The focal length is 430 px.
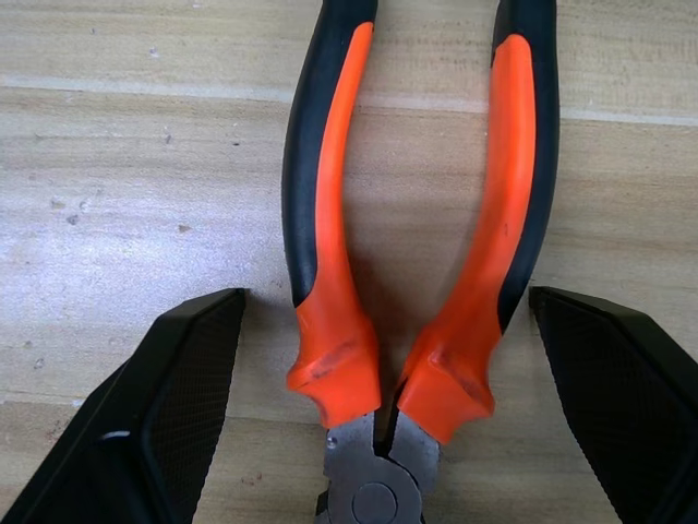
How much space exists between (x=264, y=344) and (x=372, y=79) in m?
0.070

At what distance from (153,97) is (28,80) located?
32 mm

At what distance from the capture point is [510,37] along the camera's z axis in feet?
0.306

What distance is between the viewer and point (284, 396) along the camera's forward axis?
0.340 feet

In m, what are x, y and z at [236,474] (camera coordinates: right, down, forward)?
(-0.026, 0.052, 0.104)

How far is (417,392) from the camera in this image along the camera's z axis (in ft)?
0.279

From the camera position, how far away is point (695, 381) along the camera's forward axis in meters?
0.062

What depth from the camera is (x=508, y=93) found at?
92mm

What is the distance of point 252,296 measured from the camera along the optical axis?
104 mm

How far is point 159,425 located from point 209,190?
6.2cm

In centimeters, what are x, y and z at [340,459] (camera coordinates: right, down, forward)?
(0.0, 3.9, 8.4)

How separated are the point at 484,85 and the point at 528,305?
5.5 centimetres

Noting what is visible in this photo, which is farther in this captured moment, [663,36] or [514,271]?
[663,36]

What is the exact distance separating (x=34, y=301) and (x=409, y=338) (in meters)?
0.093

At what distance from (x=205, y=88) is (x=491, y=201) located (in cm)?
7.5

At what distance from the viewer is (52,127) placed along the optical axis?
0.352 ft

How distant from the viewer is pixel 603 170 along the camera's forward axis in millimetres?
107

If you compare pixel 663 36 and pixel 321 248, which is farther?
pixel 663 36

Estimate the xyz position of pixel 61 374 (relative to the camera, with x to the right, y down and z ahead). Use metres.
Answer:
(-0.070, 0.028, 0.105)

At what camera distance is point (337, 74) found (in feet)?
0.289
